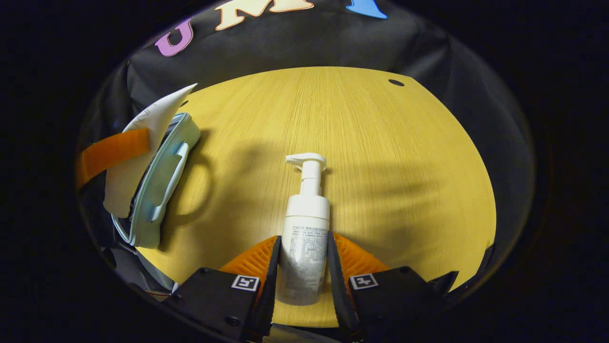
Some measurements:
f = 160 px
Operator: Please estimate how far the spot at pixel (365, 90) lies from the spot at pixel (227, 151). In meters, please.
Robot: Roughly 0.367 m.
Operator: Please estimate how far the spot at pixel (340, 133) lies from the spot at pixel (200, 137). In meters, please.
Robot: Roughly 0.310 m.
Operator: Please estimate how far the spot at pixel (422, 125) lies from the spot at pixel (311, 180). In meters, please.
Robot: Roughly 0.289 m.
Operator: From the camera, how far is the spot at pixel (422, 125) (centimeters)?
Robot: Approximately 24.0 cm.
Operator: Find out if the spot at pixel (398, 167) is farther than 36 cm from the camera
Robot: No
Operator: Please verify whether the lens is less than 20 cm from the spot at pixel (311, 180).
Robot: Yes
